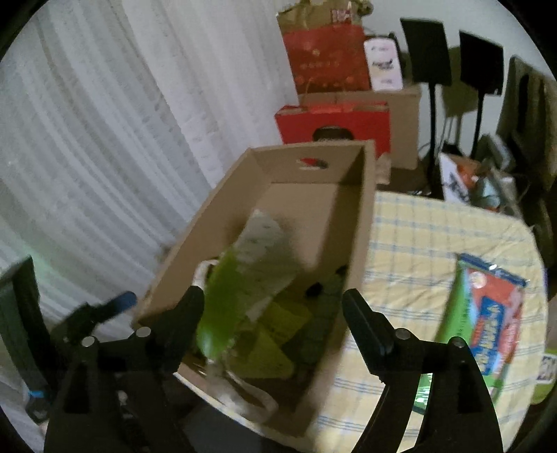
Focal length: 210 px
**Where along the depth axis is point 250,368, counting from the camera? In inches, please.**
6.7 inches.

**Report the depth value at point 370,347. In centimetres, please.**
7.0 centimetres.

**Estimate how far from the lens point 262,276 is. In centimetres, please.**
20.8 centimetres.

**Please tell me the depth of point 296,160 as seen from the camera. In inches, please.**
14.4 inches.

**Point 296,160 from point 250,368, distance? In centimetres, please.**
32.5 centimetres.

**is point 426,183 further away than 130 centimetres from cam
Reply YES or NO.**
NO.

